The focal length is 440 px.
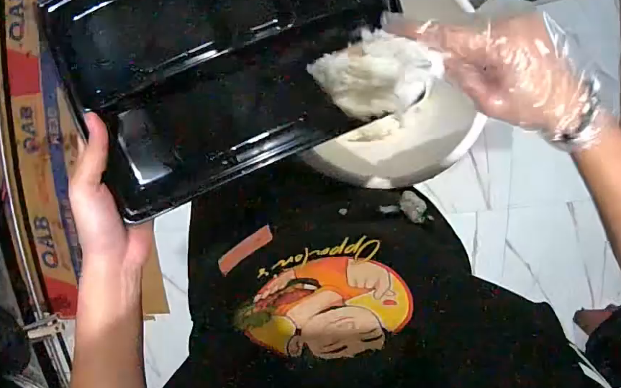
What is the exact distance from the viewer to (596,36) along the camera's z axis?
4.049 ft

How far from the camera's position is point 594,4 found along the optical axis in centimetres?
120.1

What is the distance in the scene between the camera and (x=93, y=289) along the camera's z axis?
30.2cm

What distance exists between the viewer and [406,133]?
2.237 feet

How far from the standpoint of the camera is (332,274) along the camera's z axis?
1.038ft

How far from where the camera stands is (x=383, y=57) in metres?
0.258

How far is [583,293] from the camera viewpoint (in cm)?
142.5
